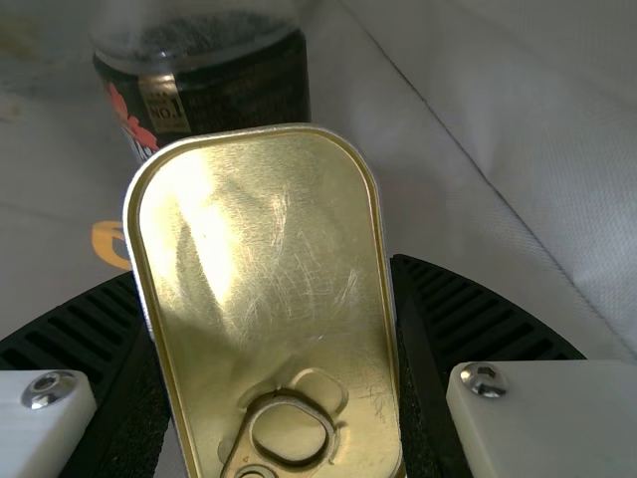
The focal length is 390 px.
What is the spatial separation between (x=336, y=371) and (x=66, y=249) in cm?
21.4

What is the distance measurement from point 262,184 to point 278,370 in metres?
0.042

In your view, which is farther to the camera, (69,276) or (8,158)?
(8,158)

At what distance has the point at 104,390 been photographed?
0.069 meters

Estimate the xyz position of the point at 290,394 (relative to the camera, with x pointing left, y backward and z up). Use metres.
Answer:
(0.007, -0.090, -0.036)

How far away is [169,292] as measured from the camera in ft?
0.277

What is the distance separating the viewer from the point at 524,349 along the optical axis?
7.5 cm

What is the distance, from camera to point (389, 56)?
0.286m

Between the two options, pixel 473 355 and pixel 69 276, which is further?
pixel 69 276

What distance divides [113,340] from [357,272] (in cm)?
5.5

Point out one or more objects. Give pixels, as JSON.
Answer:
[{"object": "bottle", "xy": [214, 95]}]

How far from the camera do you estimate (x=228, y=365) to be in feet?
0.287

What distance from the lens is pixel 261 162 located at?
0.085 meters

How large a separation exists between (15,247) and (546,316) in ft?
1.004

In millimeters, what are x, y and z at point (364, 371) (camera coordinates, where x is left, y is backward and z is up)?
(-11, -91, -31)

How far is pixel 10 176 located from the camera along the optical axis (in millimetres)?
265

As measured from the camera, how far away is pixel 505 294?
7.93 inches

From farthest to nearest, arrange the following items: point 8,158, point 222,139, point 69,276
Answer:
point 8,158
point 69,276
point 222,139
